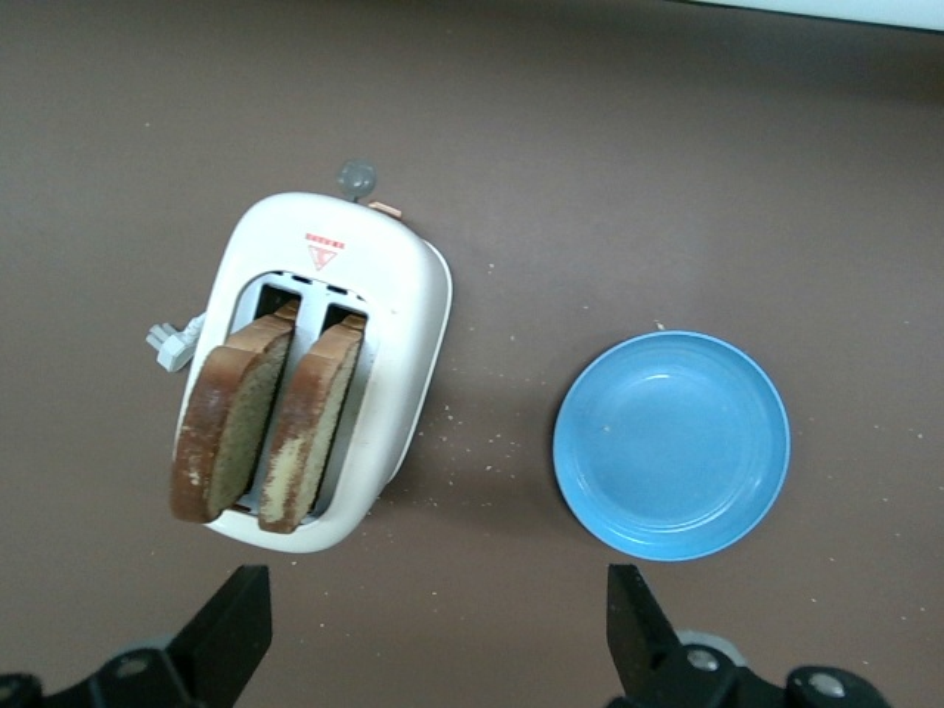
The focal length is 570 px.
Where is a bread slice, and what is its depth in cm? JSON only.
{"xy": [310, 412], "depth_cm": 26.7}
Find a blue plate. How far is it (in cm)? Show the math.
Position in the image: (673, 428)
Edges: (553, 446), (788, 446)
Apparent size = 788 - 553 = 235 px
Actual size: about 19.7 cm
Distance = focal length * actual size / apparent size = 570 * 19.7 / 235 = 47.8 cm
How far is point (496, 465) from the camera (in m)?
0.508
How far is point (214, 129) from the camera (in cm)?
48.6
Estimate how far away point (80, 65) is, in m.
0.484
